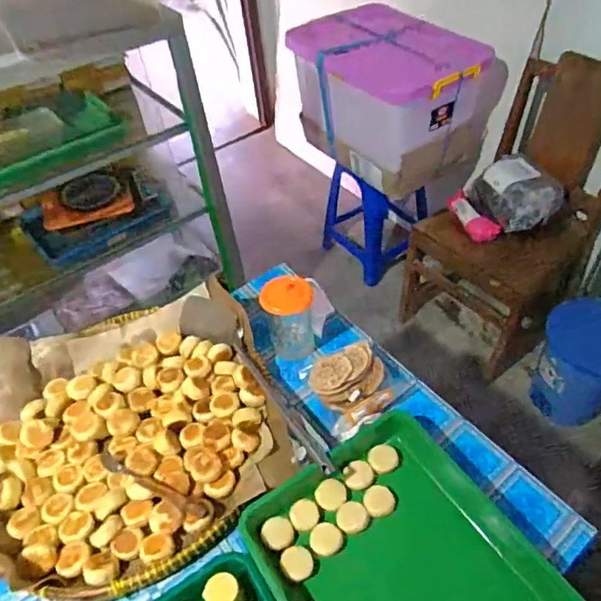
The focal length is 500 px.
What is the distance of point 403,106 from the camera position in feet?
4.854

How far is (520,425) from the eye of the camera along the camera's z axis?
1585mm

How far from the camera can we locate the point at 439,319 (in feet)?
5.852

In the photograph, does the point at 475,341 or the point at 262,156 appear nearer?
the point at 475,341

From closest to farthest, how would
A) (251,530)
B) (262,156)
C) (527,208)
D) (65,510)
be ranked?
(251,530)
(65,510)
(527,208)
(262,156)

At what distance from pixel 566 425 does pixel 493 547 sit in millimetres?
1025

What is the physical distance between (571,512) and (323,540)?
1.063 ft

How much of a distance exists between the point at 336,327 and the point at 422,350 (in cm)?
112.4

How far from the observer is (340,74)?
4.971ft

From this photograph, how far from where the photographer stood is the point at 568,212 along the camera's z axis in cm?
147.9

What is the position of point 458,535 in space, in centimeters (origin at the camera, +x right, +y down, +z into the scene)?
(20.1, 30.1, 60.1)

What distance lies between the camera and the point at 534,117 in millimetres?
1551

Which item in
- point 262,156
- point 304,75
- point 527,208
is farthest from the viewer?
point 262,156

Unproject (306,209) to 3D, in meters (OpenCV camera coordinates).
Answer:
(0.038, -0.459, 2.610)

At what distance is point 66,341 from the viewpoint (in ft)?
2.764

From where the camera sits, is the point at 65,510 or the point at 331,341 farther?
the point at 331,341

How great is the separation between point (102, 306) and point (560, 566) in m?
1.365

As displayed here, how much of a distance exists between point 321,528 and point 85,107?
1080 millimetres

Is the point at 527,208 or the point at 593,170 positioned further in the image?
the point at 593,170

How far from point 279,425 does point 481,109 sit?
130.8 centimetres

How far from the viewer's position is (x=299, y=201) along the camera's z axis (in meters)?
2.607

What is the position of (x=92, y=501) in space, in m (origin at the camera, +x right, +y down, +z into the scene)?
(-0.269, 0.263, 0.663)

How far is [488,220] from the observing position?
1.375 metres
